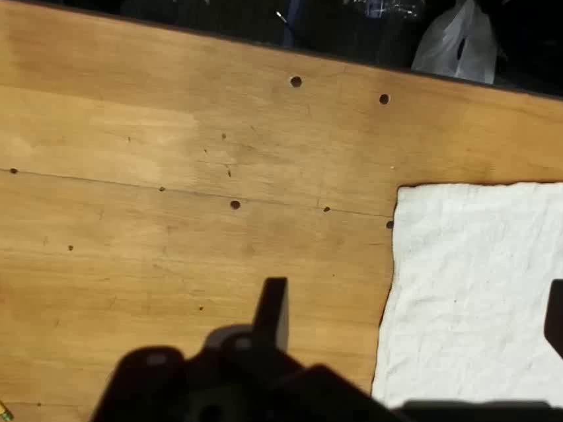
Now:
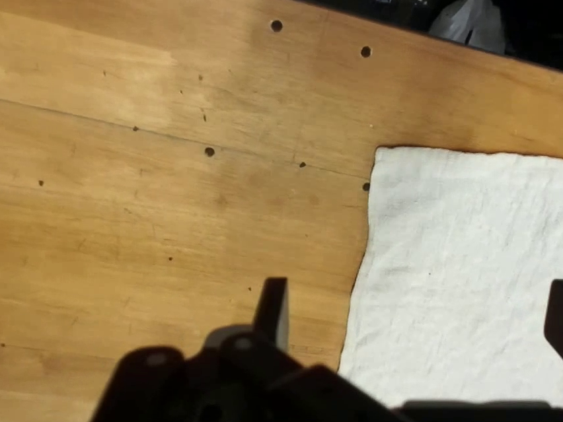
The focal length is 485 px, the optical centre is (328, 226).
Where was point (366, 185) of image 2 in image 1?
[389, 224]
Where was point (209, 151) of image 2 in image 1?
[234, 204]
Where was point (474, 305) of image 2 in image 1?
[500, 326]
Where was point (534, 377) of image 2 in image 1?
[560, 389]
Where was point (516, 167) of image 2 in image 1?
[534, 195]
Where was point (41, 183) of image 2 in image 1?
[70, 248]
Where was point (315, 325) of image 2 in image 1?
[346, 358]
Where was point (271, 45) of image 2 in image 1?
[292, 100]
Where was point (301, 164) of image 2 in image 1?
[325, 209]
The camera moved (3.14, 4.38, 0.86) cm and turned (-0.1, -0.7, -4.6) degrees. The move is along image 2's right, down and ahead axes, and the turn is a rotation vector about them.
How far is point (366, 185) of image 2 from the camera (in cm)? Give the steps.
Match in image 1: (389, 224)
Lens distortion: small
With the camera's turn undone = (389, 224) rotated by (0.1, 0.7, 4.6) degrees = (395, 228)
Parallax in y = 228 - 185 = 43 px
Pixels from centre = 228 - 226 = 2 px
Depth = (focal length * move down - pixels from centre * move ahead) / parallax = (485 * 4.38 - 2 * 0.86) / 43 = (2124.3 - 1.72) / 43 = 2122.58 / 43 = 49.4 cm
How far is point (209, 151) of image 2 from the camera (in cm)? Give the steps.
Match in image 1: (234, 204)
Lens distortion: small
With the camera's turn undone = (234, 204) rotated by (0.1, 0.7, 4.6) degrees = (242, 196)
Parallax in y = 196 - 151 = 45 px
Pixels from centre = 196 - 226 = -30 px
Depth = (focal length * move down - pixels from centre * move ahead) / parallax = (485 * 4.38 - (-30) * 0.86) / 45 = (2124.3 - (-25.8)) / 45 = 2150.1 / 45 = 47.8 cm
